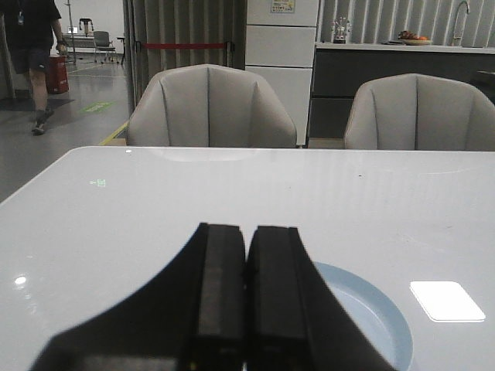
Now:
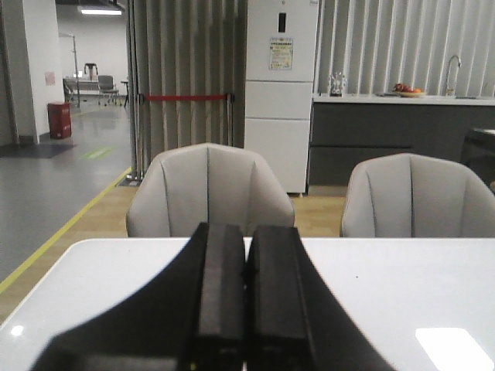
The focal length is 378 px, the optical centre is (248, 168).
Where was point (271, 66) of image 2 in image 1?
[273, 8]
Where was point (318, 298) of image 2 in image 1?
on the gripper
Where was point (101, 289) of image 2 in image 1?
[102, 180]
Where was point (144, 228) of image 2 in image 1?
[144, 143]
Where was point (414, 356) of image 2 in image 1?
[418, 229]
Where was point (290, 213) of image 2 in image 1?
[292, 134]
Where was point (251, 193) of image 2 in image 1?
[253, 114]
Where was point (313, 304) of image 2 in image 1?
on the gripper
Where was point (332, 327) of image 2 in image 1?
on the gripper
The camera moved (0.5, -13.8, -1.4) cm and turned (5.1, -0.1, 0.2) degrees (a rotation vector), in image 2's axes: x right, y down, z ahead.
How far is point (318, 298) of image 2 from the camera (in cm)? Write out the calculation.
Match in image 1: it moves with the camera, so can't triangulate
Depth by eye ≈ 8.3 cm
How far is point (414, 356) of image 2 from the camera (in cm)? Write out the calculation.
Match in image 1: (418, 229)
Lens distortion: small
With the camera's turn undone = (418, 229) rotated by (-5.1, 0.1, -0.2) degrees = (422, 264)
Disparity in y = 264 − 356 = -92 px
Pixels from centre = 264 − 168 = 96 px
Depth = (focal length × move down − pixels from centre × move ahead) ÷ disparity = (378 × (-13.8) − 96 × (-1.4)) ÷ (-92) = (-5216.4 − (-134.4)) ÷ (-92) = -5082 ÷ (-92) = 55.2 cm
